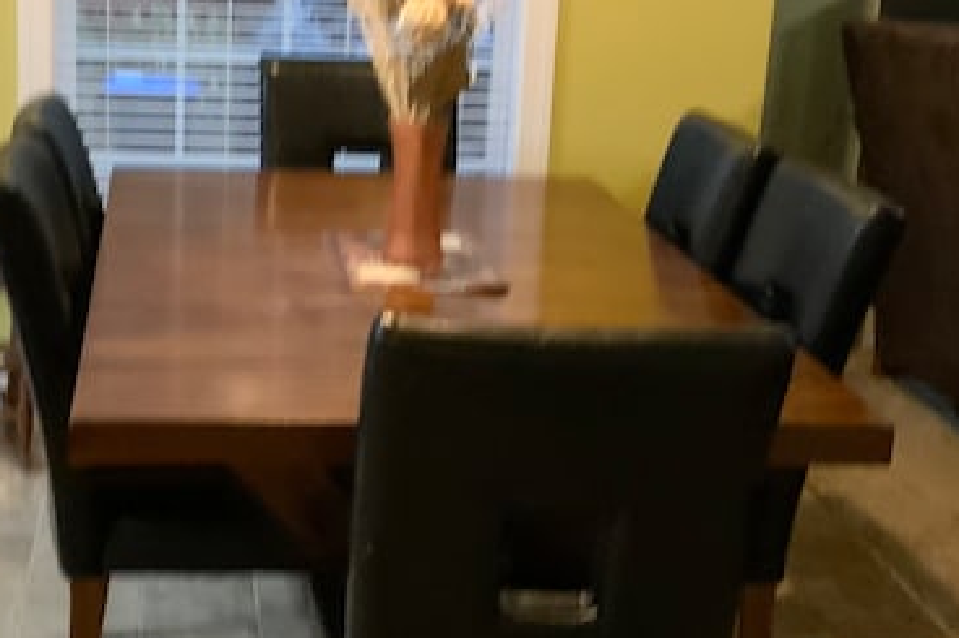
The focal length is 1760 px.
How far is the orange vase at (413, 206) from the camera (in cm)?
272.5
